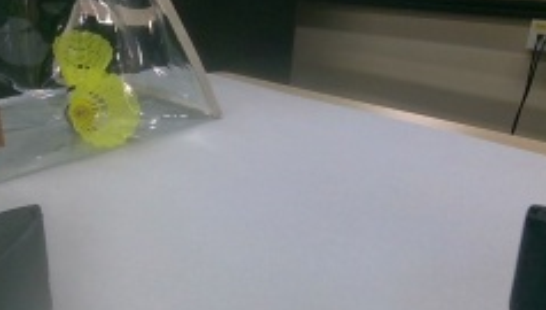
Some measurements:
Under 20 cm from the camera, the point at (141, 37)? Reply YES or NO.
NO.
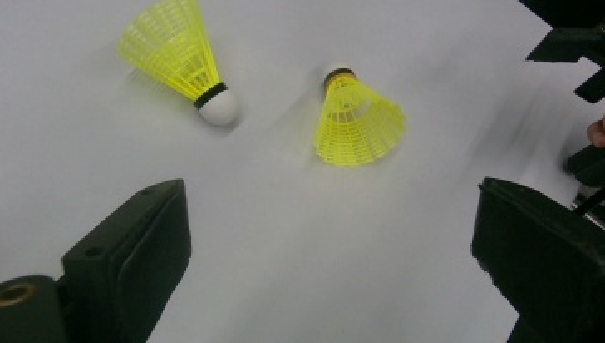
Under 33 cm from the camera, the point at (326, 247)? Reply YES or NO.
YES.
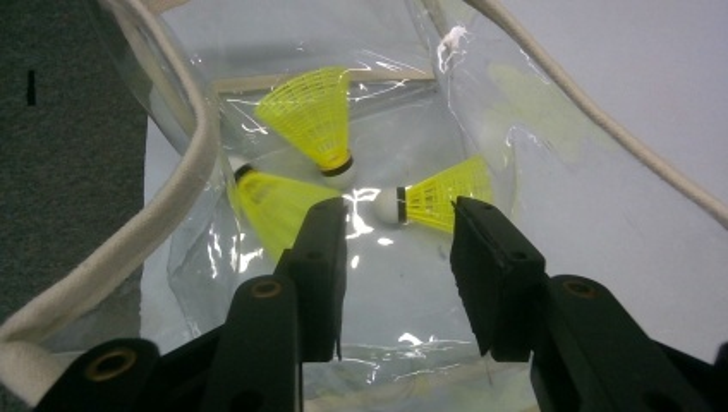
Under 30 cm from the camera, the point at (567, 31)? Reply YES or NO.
NO.
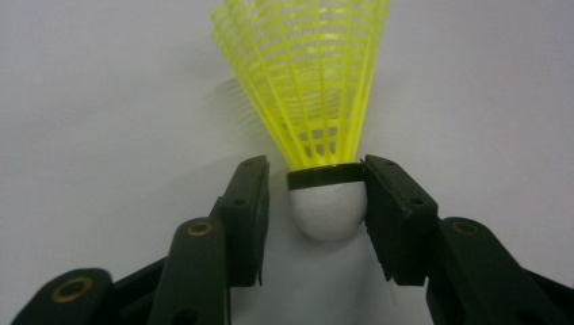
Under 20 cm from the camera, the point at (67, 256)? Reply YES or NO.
YES.
